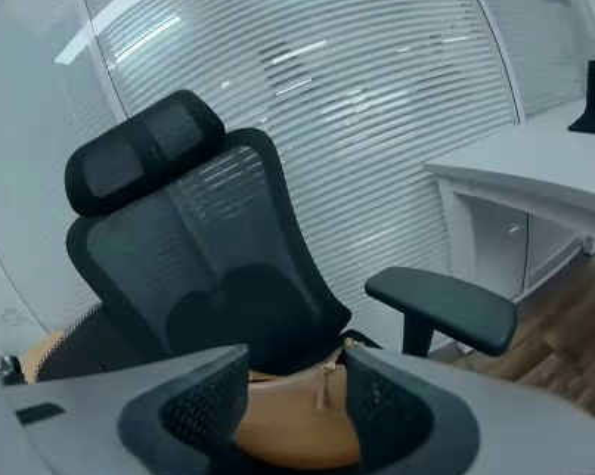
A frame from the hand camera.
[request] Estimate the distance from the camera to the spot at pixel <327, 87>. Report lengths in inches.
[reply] 17.9 in
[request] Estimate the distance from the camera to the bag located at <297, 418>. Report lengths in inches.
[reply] 9.3 in
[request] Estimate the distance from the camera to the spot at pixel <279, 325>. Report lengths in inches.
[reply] 19.0 in
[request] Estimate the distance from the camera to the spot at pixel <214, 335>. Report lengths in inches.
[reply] 17.6 in
